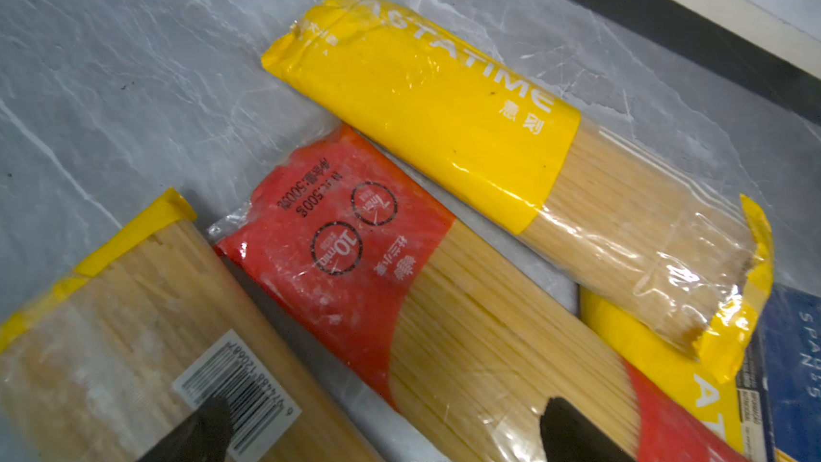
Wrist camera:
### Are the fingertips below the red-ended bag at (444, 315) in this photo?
yes

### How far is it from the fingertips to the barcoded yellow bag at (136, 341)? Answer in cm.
9.1

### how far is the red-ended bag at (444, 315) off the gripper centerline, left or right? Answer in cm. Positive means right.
2.4

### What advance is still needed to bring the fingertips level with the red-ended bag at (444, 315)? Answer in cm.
4.4

